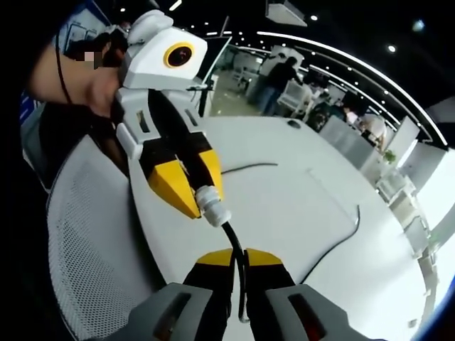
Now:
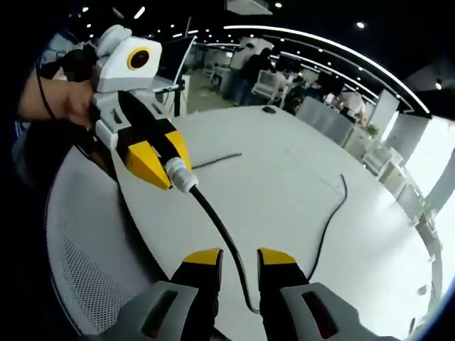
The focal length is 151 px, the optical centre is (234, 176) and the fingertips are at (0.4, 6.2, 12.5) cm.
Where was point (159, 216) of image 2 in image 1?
[169, 224]
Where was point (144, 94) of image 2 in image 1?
[178, 97]
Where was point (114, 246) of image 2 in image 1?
[118, 247]
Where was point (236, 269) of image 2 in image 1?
[238, 274]
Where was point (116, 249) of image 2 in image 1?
[118, 251]
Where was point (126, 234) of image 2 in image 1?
[131, 237]
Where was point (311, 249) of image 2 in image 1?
[306, 264]
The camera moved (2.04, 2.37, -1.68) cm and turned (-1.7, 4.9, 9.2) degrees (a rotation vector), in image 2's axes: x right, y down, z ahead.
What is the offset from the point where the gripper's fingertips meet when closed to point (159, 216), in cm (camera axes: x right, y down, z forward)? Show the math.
Match in image 1: (169, 224)
Lens distortion: large, but it mostly cancels out here
Without the rotation = (169, 224) rotated by (1.7, -4.9, -9.2) degrees = (162, 232)
Shift in y = 232 − 216 = 16 px
Pixels from centre = 232 − 176 = 56 px
Depth = (focal length × move down − pixels from centre × move ahead) ÷ shift = (151 × 2.37 − 56 × (-1.68)) ÷ 16 = (357.87 − (-94.08)) ÷ 16 = 451.95 ÷ 16 = 28.2 cm
Right of the camera ≈ -15.8 cm
Down from the camera ≈ 8.4 cm
From the fingertips = (right, down, depth) − fingertips = (-15.8, 8.4, 28.2) − (0.4, 6.2, 12.5) = (-16.2, 2.2, 15.7) cm
Between the fingers? no
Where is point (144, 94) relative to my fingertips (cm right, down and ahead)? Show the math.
Match in image 1: (178, 97)
Lens distortion: too large to triangulate
Depth by eye ≈ 13.4 cm
Right of the camera ≈ -10.5 cm
Down from the camera ≈ -9.6 cm
From the fingertips = (right, down, depth) − fingertips = (-10.5, -9.6, 13.4) − (0.4, 6.2, 12.5) = (-10.9, -15.8, 0.9) cm
Between the fingers? no
